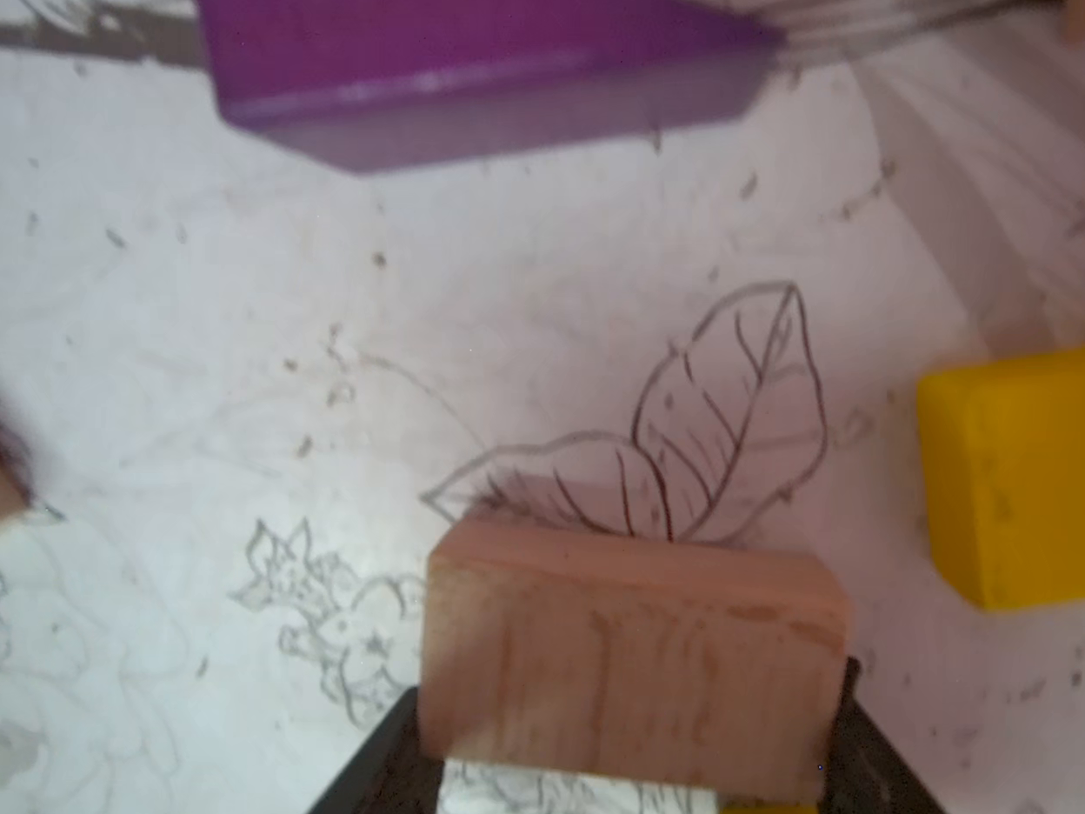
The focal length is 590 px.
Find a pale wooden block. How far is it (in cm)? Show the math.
Location: (633, 659)
Opposite edges: (424, 640), (841, 683)
Span in pixels = √((841 − 424)² + (683 − 640)²) = 419 px
True span ≈ 5.7 cm
Distance = focal length × true span / span in pixels = 590 × 5.7 / 419 = 8.0 cm
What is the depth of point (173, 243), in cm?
9.2
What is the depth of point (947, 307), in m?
0.09
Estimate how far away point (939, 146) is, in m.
0.09
